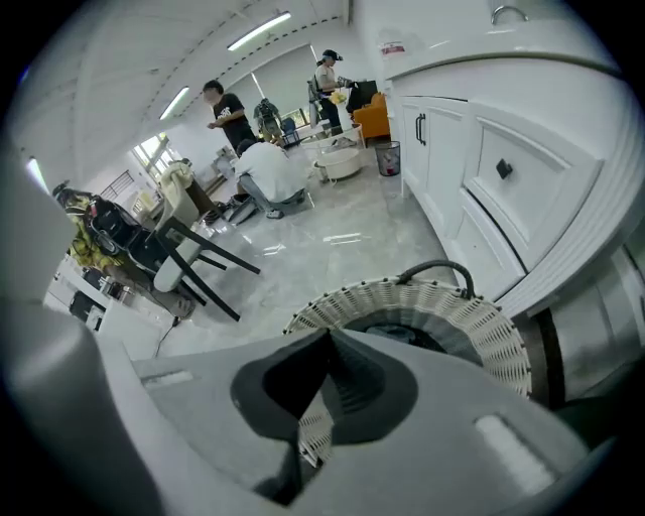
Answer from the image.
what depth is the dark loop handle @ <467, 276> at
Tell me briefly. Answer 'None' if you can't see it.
About 7.3 in from the camera.

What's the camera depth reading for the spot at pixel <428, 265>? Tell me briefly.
Its depth is about 8.3 in.

